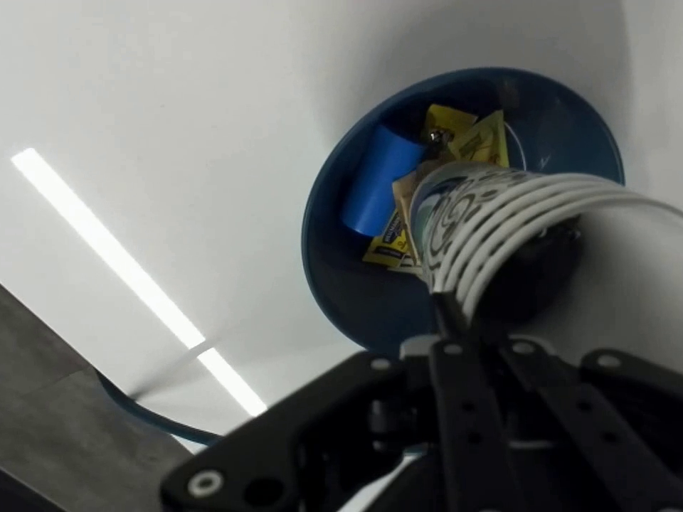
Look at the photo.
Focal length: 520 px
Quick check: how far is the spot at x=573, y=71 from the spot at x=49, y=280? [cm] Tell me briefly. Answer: About 33.4 centimeters.
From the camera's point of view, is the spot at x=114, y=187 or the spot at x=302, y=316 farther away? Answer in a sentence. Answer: The spot at x=302, y=316 is deeper.
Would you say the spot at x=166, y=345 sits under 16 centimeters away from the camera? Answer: No
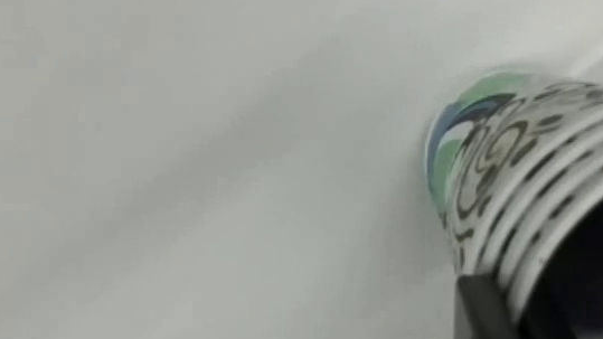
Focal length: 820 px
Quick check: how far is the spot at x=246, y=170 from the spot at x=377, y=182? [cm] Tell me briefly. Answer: About 4.7 centimeters.
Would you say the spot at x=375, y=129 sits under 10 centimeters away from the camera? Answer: No
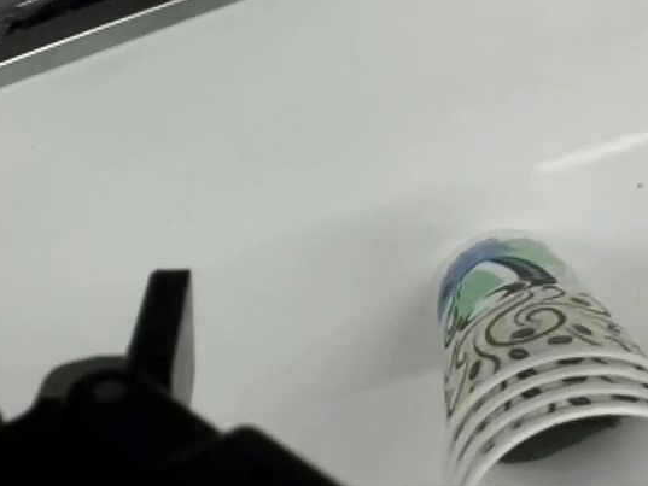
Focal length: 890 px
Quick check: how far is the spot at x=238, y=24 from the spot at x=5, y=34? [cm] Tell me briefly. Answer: About 14.3 centimeters.
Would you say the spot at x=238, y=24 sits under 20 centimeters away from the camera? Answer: No
